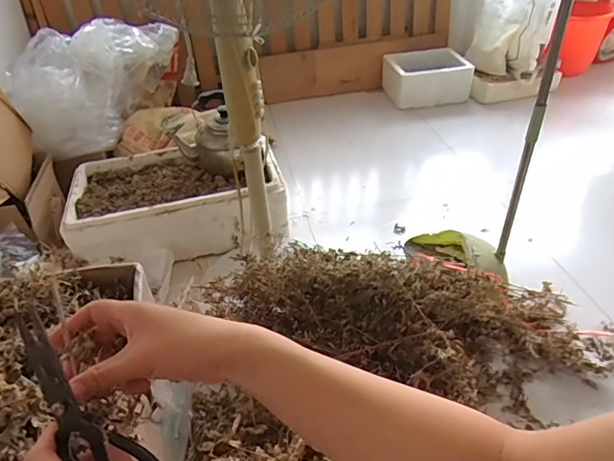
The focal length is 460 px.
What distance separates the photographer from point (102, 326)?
38.2 cm

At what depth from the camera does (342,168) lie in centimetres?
194.5

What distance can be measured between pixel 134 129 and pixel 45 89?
27.9 cm

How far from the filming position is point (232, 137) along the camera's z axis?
873 millimetres

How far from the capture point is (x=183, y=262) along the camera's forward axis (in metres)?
1.259

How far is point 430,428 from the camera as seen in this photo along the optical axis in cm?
32.7

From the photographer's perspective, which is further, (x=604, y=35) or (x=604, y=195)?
(x=604, y=35)

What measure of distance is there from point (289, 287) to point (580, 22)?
1970 millimetres

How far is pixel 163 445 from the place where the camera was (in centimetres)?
80.1

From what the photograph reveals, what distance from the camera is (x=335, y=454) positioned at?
0.344m

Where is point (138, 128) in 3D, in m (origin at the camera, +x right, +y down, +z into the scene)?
(-0.572, -0.347, 1.526)

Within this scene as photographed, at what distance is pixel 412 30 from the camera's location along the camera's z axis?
2.156m

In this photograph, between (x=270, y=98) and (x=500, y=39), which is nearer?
(x=500, y=39)

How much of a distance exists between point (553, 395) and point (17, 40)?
2149mm

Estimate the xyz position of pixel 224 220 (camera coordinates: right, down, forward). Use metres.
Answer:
(-0.225, -0.028, 1.233)

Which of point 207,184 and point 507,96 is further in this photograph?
point 507,96

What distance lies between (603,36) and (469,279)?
184.2 cm

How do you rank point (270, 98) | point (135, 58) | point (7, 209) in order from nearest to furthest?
point (7, 209) < point (135, 58) < point (270, 98)

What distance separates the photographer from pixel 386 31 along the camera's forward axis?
2.120m

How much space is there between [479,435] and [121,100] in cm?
155.8

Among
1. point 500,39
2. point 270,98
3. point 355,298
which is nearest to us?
point 355,298

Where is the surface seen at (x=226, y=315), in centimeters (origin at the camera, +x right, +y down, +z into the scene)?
(-18.5, 19.4, 104.0)

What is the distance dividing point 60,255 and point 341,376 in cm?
106.5
